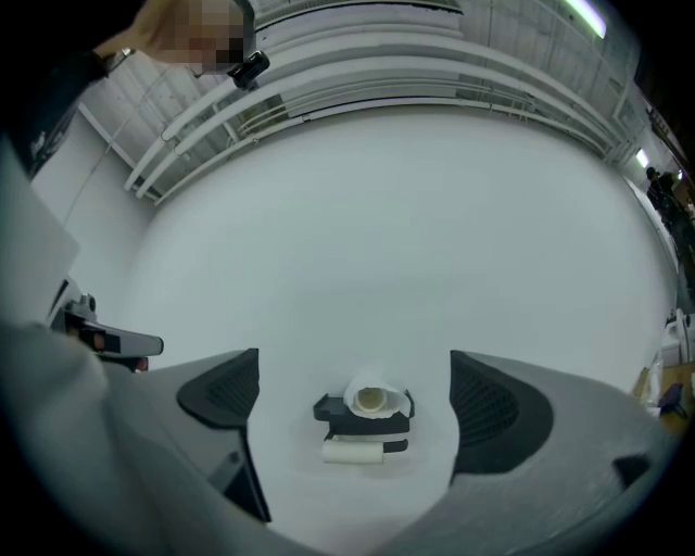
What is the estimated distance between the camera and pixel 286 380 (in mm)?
361

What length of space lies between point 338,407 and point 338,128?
1281 millimetres

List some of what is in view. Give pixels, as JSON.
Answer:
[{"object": "toilet paper roll", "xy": [369, 399]}]

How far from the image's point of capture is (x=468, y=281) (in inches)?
14.67

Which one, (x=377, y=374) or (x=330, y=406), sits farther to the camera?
(x=377, y=374)

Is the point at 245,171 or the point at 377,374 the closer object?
the point at 377,374

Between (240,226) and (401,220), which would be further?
(240,226)

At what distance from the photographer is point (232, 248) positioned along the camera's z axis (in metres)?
0.59

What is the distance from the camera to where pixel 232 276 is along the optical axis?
0.53m

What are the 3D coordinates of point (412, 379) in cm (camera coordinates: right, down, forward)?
(14.0, 23.0, 31.2)

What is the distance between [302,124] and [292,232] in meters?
1.10

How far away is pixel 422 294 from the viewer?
0.39 metres

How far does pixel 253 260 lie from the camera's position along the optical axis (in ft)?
1.76

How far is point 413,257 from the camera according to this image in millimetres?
427

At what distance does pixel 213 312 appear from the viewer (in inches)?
19.29

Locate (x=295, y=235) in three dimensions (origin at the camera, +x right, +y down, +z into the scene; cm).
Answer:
(-17.9, -13.6, 53.7)

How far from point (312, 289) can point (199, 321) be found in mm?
493

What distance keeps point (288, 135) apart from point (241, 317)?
1242 millimetres
